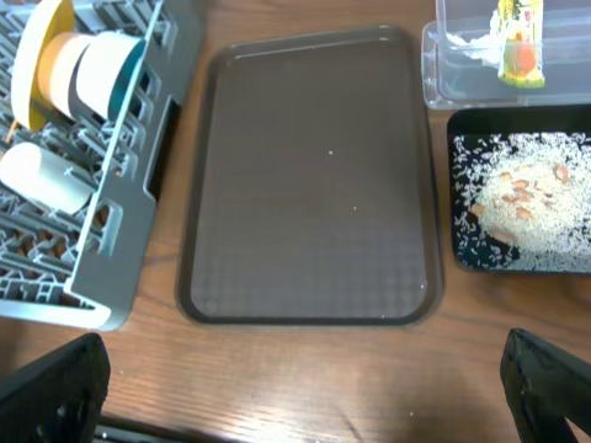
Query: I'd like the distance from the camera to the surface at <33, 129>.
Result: Approximately 0.515m.
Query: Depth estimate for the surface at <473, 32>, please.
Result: Approximately 0.477m.
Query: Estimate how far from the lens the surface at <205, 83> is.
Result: Approximately 0.590m.
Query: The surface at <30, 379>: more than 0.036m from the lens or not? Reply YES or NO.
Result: YES.
